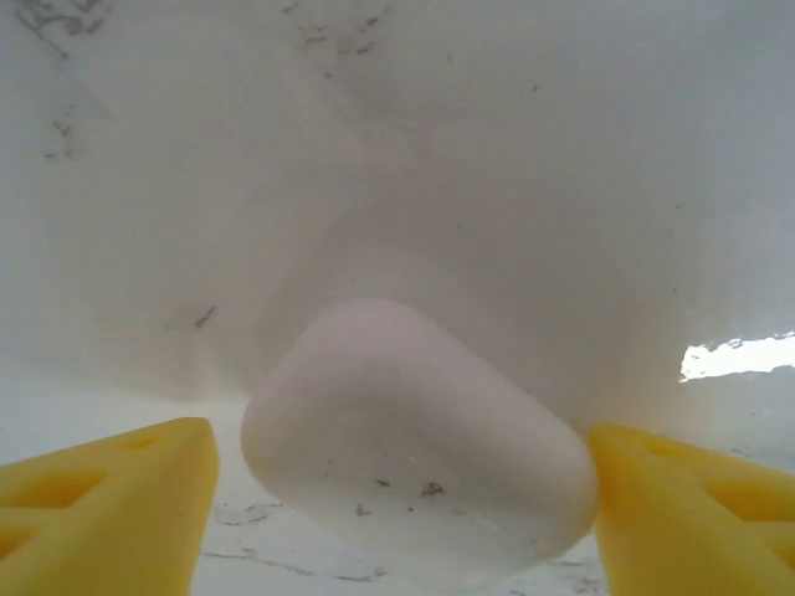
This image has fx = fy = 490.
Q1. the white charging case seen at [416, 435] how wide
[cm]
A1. Roughly 4.0 cm.

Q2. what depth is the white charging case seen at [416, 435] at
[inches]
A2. Roughly 2.9 in.

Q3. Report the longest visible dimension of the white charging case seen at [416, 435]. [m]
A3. Roughly 0.057 m.

